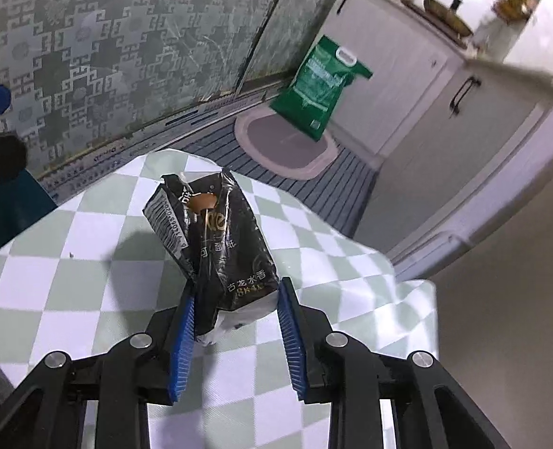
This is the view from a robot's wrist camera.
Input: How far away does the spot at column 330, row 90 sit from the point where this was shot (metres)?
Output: I'd estimate 1.141 m.
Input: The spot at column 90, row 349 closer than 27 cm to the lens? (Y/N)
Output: Y
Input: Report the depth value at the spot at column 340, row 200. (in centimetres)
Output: That's 108.4 cm.
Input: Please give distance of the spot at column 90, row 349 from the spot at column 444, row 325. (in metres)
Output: Close to 0.407 m.
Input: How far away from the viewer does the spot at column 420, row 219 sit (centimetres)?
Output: Its depth is about 50.2 cm.
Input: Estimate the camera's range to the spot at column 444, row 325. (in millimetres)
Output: Around 342 mm.
